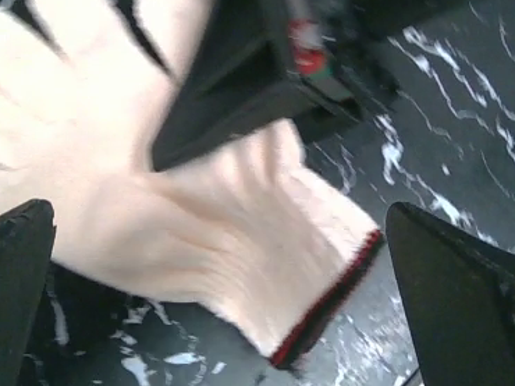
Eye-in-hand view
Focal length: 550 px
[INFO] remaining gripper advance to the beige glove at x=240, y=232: 4 cm.
